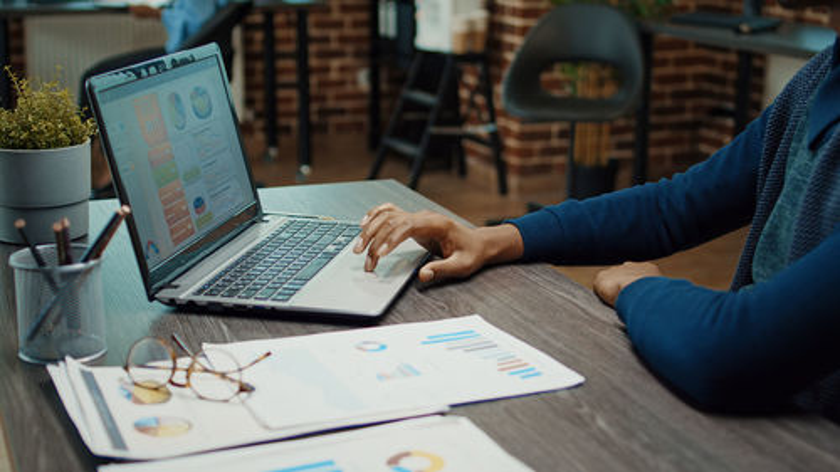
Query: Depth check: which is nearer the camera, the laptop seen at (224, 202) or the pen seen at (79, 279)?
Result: pen
